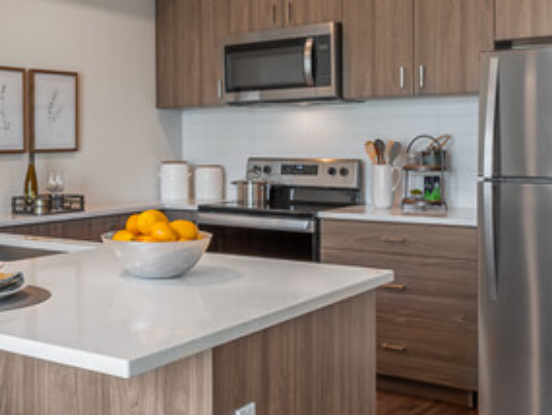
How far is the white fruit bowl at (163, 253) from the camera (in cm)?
193.8
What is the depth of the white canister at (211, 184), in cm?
502.0
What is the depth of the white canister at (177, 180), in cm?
498.4
